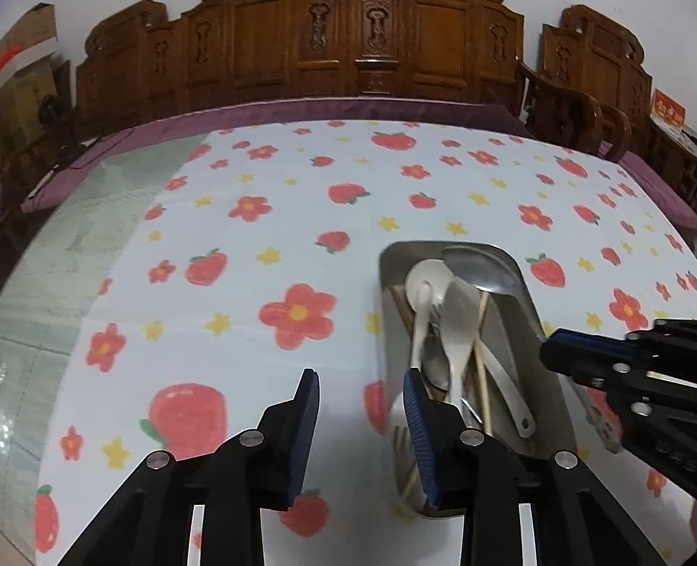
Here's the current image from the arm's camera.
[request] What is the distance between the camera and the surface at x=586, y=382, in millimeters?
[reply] 112 millimeters.
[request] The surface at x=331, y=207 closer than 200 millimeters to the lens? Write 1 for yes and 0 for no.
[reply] 0
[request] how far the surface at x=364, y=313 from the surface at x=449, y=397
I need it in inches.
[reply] 4.2 inches.
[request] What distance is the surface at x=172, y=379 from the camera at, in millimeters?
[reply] 237 millimeters.
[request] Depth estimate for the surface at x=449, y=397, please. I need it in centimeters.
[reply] 20.7 centimeters.
